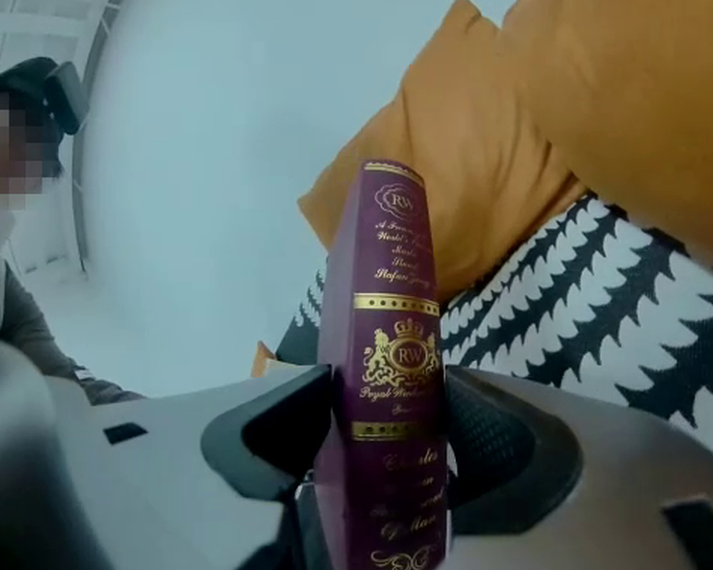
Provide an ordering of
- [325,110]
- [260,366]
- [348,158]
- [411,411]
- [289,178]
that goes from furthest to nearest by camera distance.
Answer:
[260,366], [289,178], [325,110], [348,158], [411,411]

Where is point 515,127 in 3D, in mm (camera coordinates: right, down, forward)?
(181, -181, 186)

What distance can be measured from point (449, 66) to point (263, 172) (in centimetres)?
60.5

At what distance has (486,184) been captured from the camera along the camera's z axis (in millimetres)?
237

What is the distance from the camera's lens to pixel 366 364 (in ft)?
0.28

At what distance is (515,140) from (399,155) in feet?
0.56

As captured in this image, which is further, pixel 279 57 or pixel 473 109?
pixel 279 57

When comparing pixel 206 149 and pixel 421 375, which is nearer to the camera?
pixel 421 375

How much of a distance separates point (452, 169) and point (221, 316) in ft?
3.44

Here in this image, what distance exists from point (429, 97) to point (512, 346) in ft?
1.13

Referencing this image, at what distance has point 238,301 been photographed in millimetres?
895

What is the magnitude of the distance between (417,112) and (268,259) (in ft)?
2.20

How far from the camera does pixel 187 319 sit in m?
1.06

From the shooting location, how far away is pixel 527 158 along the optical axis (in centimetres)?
19.4

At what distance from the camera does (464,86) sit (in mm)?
207

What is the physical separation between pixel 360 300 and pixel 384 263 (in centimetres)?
1.8

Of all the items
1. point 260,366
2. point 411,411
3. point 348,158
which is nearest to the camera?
point 411,411

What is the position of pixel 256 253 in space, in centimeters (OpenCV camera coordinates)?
(-35.7, -10.6, 78.2)

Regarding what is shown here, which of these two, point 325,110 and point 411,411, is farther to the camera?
point 325,110

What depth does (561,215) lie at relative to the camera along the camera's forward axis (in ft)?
0.65

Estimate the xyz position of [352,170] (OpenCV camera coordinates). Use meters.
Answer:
(-0.010, -0.206, 0.381)

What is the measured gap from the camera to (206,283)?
0.90 meters

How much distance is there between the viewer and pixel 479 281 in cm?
31.5
